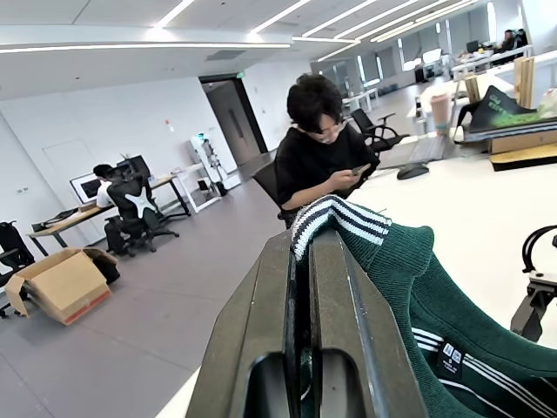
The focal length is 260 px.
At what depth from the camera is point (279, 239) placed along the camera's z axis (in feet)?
0.282

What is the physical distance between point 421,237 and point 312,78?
3.187 ft

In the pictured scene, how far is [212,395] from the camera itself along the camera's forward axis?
0.164 ft

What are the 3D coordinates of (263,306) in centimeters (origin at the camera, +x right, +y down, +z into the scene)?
(-0.6, 1.9, 6.1)

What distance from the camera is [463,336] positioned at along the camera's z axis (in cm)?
13.7

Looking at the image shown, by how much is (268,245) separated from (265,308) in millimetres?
26

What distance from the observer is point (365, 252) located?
0.095 metres

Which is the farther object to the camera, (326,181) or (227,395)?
(326,181)

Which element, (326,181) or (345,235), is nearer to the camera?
(345,235)

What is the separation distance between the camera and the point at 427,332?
127 millimetres

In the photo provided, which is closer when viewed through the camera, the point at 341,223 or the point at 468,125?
the point at 341,223

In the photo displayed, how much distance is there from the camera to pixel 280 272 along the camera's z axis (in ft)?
0.230

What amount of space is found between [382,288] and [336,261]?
38 mm

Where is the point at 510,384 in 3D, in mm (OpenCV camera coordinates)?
(139, 100, 162)

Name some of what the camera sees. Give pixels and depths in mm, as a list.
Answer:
- T-shirt (396, 257): 97 mm

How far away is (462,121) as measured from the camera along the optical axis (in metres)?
1.039

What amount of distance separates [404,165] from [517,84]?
1.652ft

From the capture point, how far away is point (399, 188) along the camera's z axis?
88.6 cm
